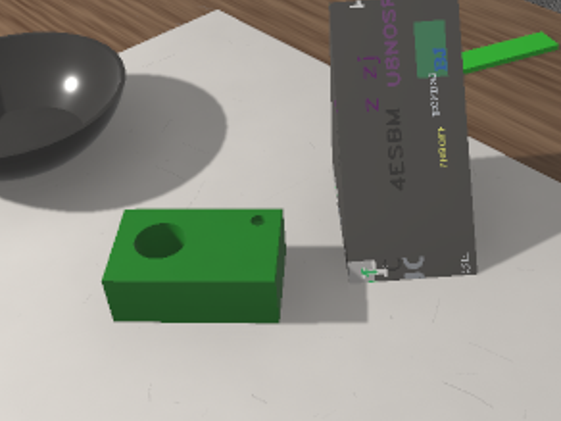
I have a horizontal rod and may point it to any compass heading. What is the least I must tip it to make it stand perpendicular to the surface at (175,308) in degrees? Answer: 0°.
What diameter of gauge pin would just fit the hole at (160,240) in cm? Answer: 2.4 cm.
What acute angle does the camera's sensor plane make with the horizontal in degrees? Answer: 50°.
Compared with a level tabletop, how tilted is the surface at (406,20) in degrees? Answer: 48°.
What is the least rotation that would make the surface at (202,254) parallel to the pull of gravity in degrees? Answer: 90°.
